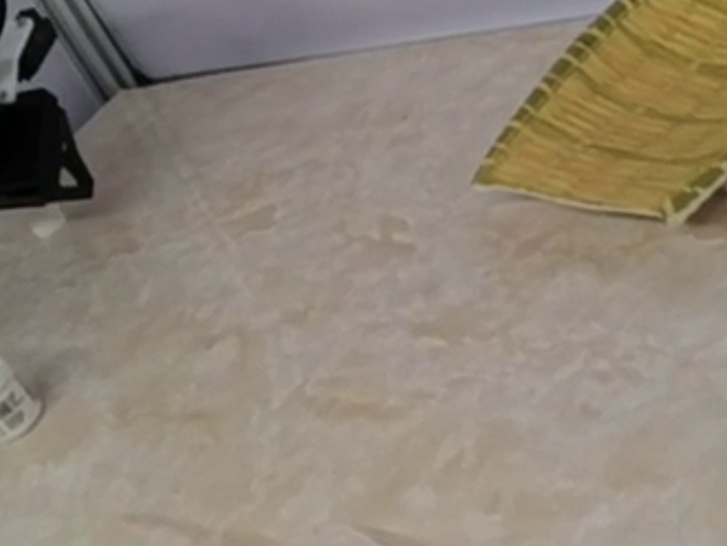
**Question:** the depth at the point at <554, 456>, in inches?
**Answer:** 16.3 inches.

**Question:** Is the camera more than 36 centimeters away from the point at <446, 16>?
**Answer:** Yes.

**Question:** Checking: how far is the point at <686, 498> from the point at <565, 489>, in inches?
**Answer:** 1.9 inches.

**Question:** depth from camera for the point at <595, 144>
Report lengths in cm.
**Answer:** 53.1 centimeters.

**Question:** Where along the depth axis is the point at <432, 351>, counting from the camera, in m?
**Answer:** 0.498 meters.

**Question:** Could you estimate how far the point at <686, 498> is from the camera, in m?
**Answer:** 0.369 meters.

